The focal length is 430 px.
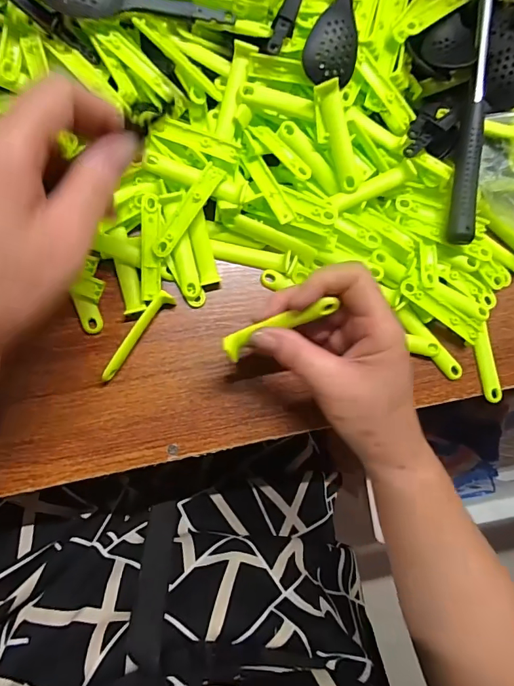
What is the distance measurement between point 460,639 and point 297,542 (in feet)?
0.52

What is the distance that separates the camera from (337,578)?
1.440ft

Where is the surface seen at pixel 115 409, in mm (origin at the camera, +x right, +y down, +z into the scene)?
(-102, 48, 310)

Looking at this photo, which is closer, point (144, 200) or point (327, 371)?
point (327, 371)

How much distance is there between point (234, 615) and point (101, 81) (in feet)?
1.30

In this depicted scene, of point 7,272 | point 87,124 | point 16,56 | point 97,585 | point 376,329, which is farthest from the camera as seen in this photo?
point 97,585

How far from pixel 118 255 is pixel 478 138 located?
0.28 metres

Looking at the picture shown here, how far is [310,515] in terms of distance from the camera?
0.46 meters

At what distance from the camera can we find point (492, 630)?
0.916ft

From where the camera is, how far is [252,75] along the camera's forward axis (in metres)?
0.31

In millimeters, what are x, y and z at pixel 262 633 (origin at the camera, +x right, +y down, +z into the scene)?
(4, 219, 322)

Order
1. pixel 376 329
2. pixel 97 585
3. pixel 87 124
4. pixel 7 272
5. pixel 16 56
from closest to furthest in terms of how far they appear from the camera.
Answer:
pixel 7 272 → pixel 87 124 → pixel 376 329 → pixel 16 56 → pixel 97 585

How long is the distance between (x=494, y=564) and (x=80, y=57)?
451mm

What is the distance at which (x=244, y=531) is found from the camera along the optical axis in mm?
421

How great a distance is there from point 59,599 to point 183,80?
397 millimetres

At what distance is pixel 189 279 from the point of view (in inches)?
12.53

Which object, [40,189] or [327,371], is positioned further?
[327,371]

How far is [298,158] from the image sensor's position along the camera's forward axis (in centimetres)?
32.3

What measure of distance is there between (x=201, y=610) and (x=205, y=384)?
0.546 ft

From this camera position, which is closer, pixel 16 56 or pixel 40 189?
pixel 40 189

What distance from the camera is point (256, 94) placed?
30.9cm

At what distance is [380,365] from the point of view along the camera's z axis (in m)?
0.26

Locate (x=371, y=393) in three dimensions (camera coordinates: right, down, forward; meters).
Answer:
(0.070, 0.031, 0.262)
